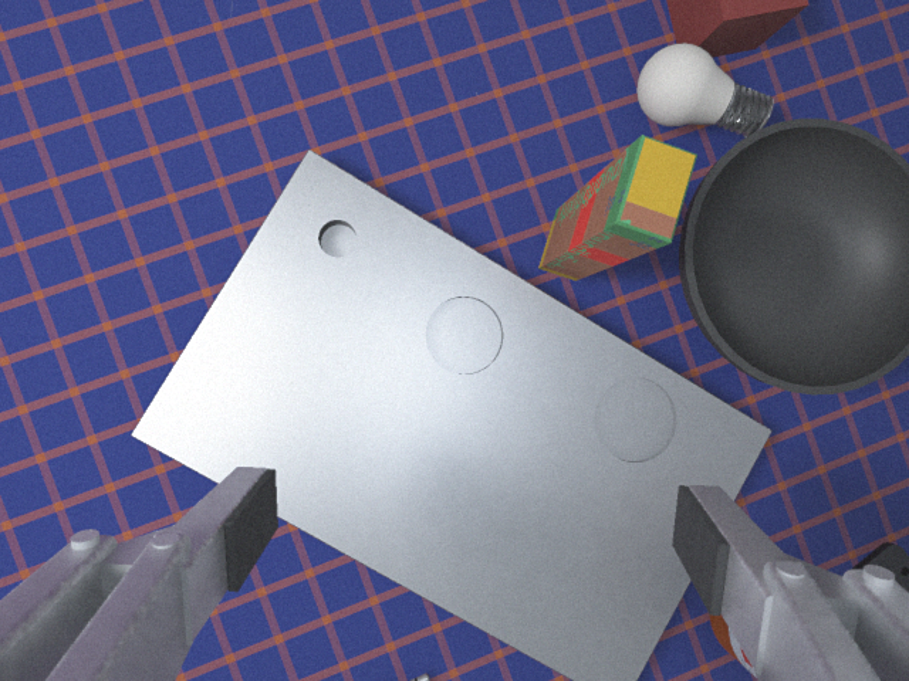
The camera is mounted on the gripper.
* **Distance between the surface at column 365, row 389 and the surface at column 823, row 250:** 19.5 centimeters
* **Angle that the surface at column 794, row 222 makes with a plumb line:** 90 deg
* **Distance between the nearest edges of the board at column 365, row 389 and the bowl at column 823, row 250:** 1.4 centimeters
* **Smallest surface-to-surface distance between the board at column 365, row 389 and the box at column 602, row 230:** 1.0 centimeters
